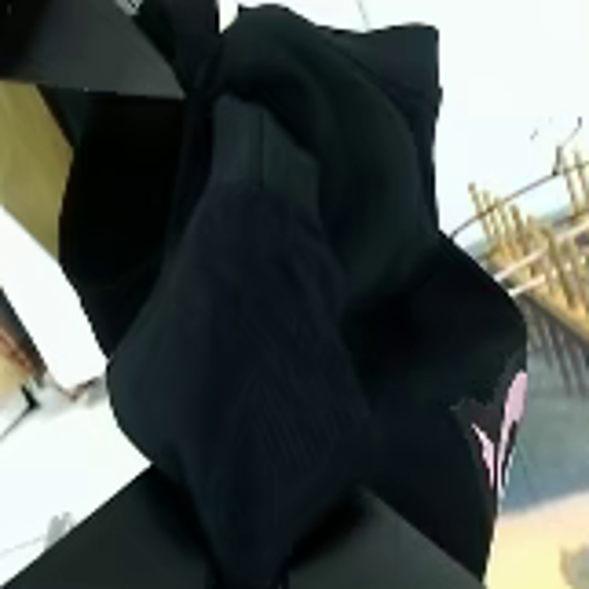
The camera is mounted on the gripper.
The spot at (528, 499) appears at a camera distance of 60 centimeters.
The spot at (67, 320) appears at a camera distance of 100 centimeters.
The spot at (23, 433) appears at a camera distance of 107 centimeters.
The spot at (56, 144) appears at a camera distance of 91 centimeters.
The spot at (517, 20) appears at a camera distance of 96 centimeters.
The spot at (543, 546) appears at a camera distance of 55 centimeters.
